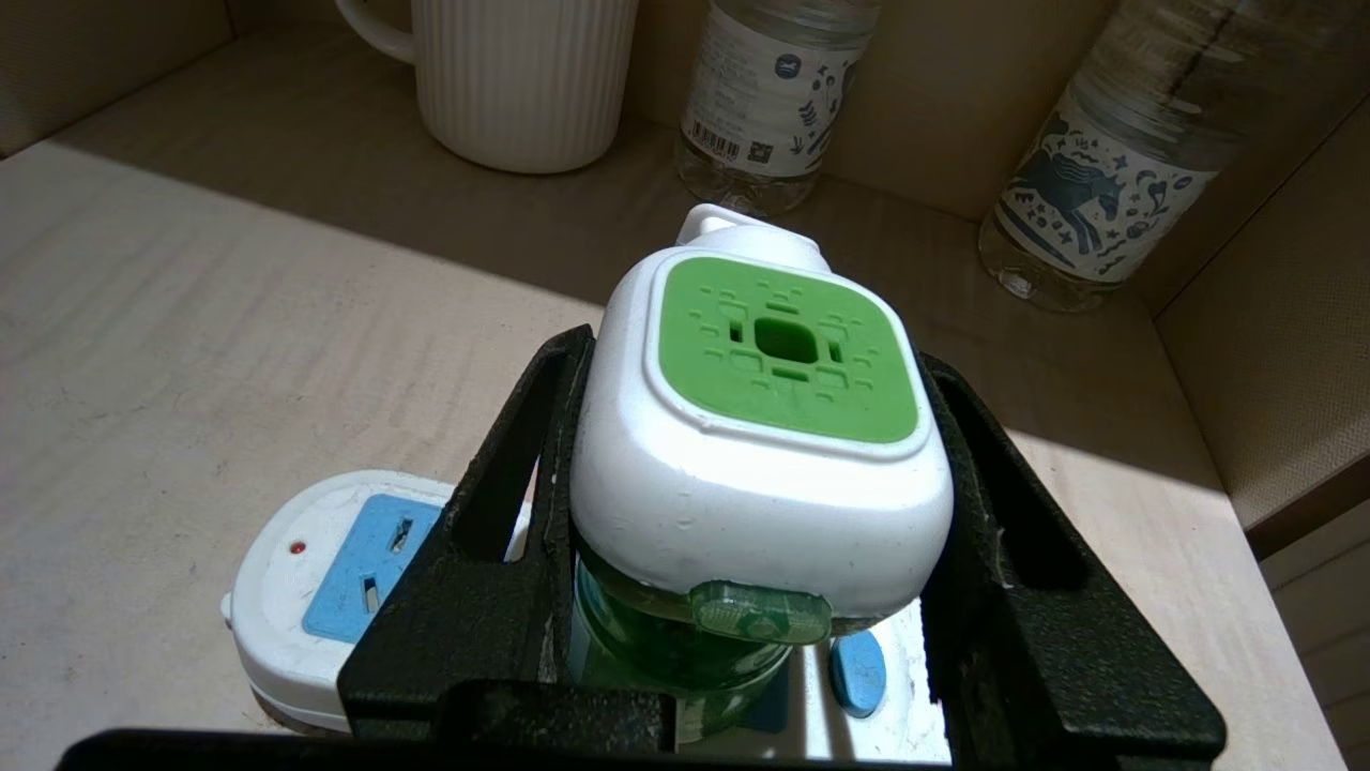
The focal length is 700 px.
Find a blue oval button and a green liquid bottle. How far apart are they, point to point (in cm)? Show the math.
Blue oval button: at (857, 675), depth: about 16.7 cm
Green liquid bottle: at (644, 644), depth: about 9.9 cm
Gap across the image: about 5.8 cm
Depth gap = 16.7 - 9.9 = 6.8 cm
Total distance = sqrt(gap across the image^2 + depth gap^2) = sqrt(5.8^2 + 6.8^2) = 8.9 cm
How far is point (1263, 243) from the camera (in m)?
0.289
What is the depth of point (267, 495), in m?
0.185
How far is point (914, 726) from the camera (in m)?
0.169
